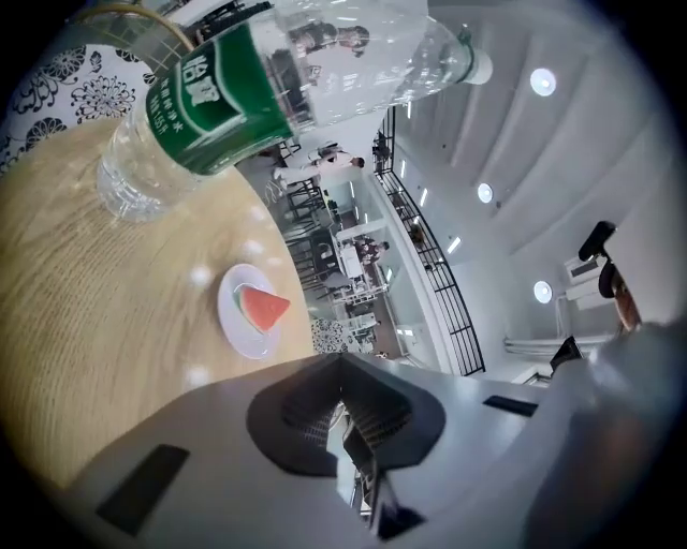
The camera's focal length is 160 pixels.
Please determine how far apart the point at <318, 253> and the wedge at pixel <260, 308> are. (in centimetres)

Roughly 205.5cm

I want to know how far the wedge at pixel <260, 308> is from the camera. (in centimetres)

Roughly 22.0cm

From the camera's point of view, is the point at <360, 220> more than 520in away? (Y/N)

N

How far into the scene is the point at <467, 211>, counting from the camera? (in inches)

Roughly 152.2in

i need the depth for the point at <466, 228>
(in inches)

Roughly 156.1in

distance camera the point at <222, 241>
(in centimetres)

Roughly 21.0cm

